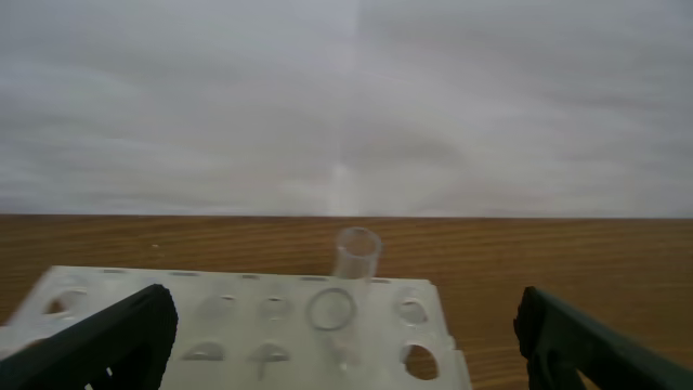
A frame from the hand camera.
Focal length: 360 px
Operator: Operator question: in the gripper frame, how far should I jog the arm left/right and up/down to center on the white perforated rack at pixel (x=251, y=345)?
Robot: 4.0 cm to the left, 5.1 cm down
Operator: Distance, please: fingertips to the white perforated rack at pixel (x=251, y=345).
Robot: approx. 7.1 cm
